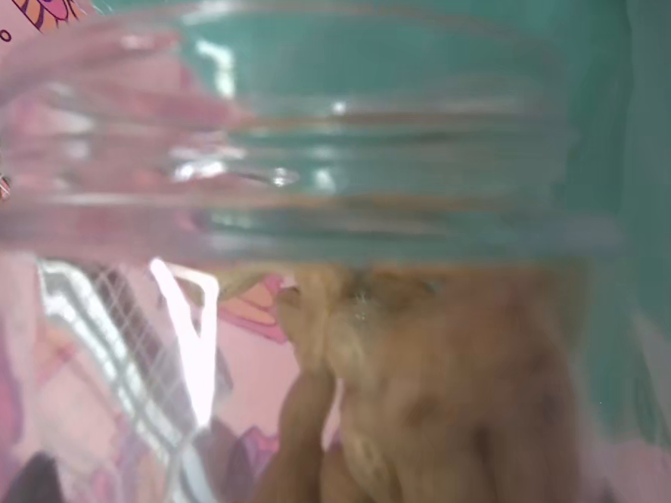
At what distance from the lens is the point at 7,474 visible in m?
0.102

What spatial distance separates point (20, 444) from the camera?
13.1cm

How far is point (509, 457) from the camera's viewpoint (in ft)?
0.195

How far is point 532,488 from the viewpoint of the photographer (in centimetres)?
6.8

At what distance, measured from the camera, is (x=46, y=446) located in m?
0.147

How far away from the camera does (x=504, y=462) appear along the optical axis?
58 mm
